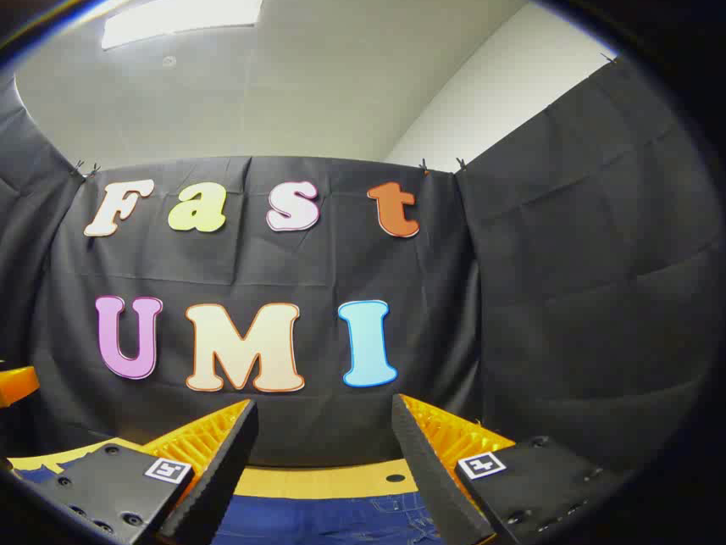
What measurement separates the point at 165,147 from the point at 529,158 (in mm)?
2780

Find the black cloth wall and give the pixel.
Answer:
[588,264]

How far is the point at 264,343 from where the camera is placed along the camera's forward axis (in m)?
0.73

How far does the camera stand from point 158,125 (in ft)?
4.93

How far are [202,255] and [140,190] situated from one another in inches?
19.45

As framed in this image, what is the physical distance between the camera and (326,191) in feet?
3.24

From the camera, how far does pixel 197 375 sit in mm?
637

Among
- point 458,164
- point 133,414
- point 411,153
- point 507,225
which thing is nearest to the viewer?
point 133,414

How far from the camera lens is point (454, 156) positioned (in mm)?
1304

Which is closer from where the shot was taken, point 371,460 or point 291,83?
point 371,460

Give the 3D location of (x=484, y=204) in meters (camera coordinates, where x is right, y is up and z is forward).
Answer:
(0.508, 0.312, 1.014)

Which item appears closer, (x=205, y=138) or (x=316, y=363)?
(x=316, y=363)

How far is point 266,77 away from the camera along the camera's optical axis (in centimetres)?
139.6

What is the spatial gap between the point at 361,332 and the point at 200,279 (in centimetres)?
54.4

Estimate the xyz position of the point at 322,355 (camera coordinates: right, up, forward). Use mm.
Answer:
(-115, -278, 762)

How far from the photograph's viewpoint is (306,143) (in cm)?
219.2

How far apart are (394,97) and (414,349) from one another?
2043 mm

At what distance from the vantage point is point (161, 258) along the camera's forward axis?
2.378ft
